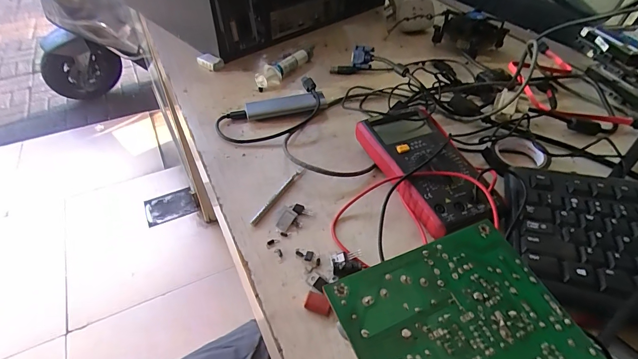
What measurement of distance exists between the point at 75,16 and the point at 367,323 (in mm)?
1552

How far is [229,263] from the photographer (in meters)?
1.16

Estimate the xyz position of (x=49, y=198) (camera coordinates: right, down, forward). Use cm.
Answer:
(-96.5, 6.8, 128.9)

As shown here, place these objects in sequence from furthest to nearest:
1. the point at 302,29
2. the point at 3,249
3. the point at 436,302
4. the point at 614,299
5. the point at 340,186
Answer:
the point at 3,249 > the point at 302,29 > the point at 340,186 > the point at 614,299 > the point at 436,302

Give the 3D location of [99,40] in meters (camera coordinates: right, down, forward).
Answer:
(-0.799, -0.507, 1.314)

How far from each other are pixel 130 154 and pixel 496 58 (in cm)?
136.3

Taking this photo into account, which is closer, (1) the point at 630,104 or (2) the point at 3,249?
(1) the point at 630,104

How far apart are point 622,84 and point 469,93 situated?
0.20 m

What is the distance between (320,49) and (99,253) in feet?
3.34

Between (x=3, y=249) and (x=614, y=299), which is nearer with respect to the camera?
(x=614, y=299)

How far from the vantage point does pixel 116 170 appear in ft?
4.63

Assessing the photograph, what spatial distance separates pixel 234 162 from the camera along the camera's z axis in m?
0.41

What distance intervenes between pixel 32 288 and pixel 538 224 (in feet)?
4.58

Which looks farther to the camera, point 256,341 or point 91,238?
point 91,238

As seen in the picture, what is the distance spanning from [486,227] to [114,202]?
1.34m

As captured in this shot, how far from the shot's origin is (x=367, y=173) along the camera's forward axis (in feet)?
1.26

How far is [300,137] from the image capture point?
0.43m

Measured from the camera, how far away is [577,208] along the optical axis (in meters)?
0.32

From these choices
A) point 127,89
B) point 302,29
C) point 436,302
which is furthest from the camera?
point 127,89

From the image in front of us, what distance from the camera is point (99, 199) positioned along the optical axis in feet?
4.16

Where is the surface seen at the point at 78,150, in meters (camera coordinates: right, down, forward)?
(-0.958, -0.114, 1.436)

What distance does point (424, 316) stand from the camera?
0.17m

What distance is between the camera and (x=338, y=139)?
1.407 feet
